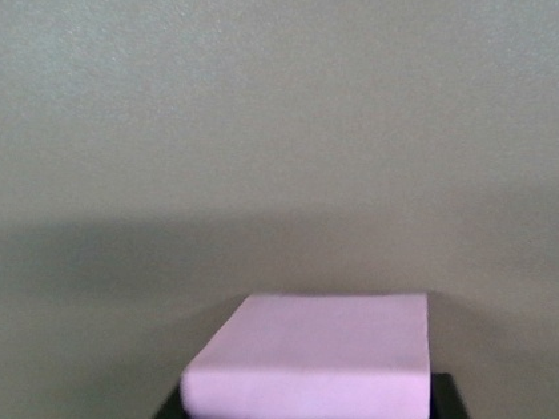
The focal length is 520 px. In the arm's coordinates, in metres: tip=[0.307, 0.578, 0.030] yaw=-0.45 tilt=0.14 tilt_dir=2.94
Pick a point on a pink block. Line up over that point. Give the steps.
Pink block: pixel (308, 402)
Going straight down, the gripper lands at: (318, 391)
Error right in the image ~ 0.004 m
Error up in the image ~ 0.015 m (measured parallel to the ground, though from here the point appears below the landing spot)
Image right, in the arm's axes = (cos(yaw), sin(yaw)) = (cos(-0.45), sin(-0.45)) = (0.900, -0.435)
Image up, in the arm's axes = (-sin(yaw), cos(yaw)) = (0.435, 0.900)
Move = error right * image right + error up * image up = 0.004 * (0.900, -0.435) + 0.015 * (0.435, 0.900) = (0.010, 0.012) m
Target = tip + move = (0.307, 0.578) + (0.010, 0.012) = (0.317, 0.590) m
Length of the move = sqrt(0.010**2 + 0.012**2) = 0.016 m
Already lined up (within 0.02 m)? 0.016 < 0.02, so yes
